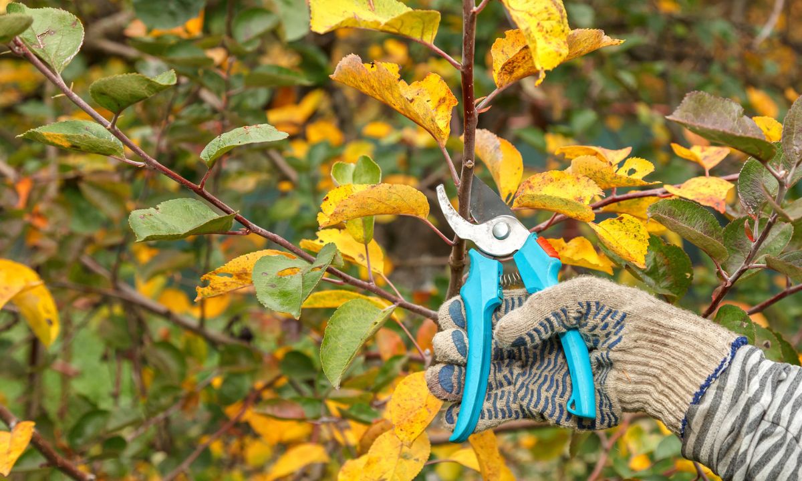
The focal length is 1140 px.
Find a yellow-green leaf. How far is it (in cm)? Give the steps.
Position in the image: (524, 61)
Endpoints: (493, 64), (621, 40)
Size in pixels = sqrt((621 - 493)^2 + (64 - 40)^2) = 130 px
Physical size ≈ 9.5 cm
Depth = focal length * physical size / size in pixels = 1140 * 9.5 / 130 = 83.3 cm
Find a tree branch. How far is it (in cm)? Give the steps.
Position in the image: (208, 195)
Endpoints: (12, 44), (436, 316)
Size in pixels = sqrt((436 - 12)^2 + (316 - 44)^2) = 504 px
Physical size ≈ 37.5 cm
Depth = focal length * physical size / size in pixels = 1140 * 37.5 / 504 = 84.8 cm
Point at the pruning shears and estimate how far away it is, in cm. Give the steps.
Position in the image: (490, 297)
Endpoints: (480, 180), (572, 413)
Size in pixels = sqrt((572 - 480)^2 + (413 - 180)^2) = 251 px
Physical size ≈ 19.6 cm
Depth = focal length * physical size / size in pixels = 1140 * 19.6 / 251 = 89.0 cm
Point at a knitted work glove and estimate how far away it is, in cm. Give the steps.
Position in the image: (616, 341)
Endpoints: (436, 358), (743, 344)
Size in pixels = sqrt((743 - 436)^2 + (358 - 344)^2) = 307 px
Physical size ≈ 23.6 cm
Depth = focal length * physical size / size in pixels = 1140 * 23.6 / 307 = 87.6 cm
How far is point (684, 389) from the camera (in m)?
0.85
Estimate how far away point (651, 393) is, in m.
0.86
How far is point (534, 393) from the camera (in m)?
0.88
